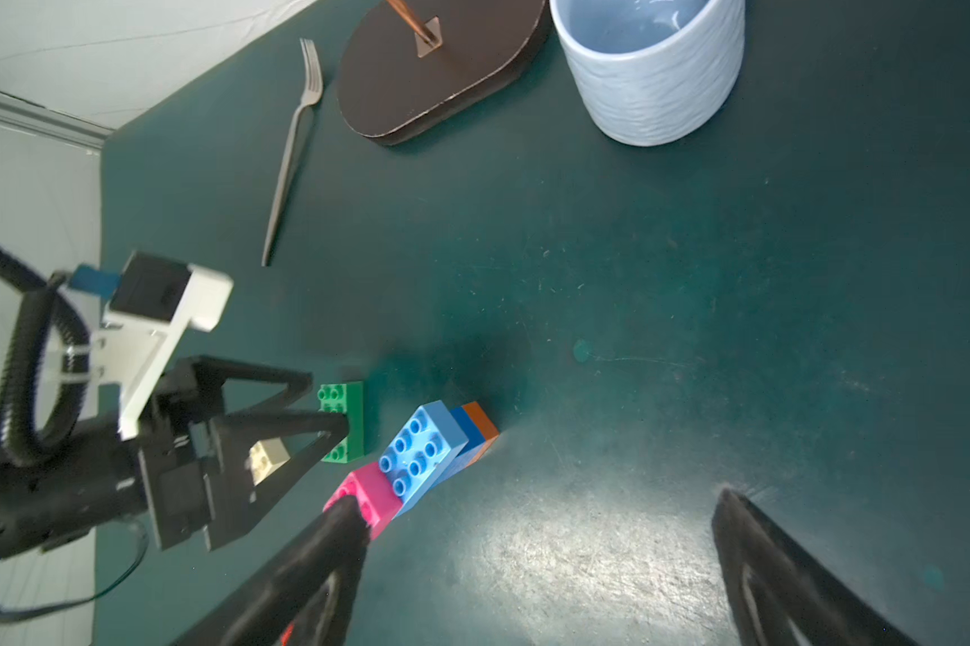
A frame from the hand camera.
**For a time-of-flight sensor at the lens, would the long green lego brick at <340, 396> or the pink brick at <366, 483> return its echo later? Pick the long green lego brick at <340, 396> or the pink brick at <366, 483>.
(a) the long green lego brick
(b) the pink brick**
(a) the long green lego brick

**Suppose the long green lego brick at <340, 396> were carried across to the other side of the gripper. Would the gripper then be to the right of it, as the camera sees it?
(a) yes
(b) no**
(b) no

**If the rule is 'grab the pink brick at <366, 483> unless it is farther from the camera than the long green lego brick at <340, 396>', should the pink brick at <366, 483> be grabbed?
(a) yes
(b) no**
(a) yes

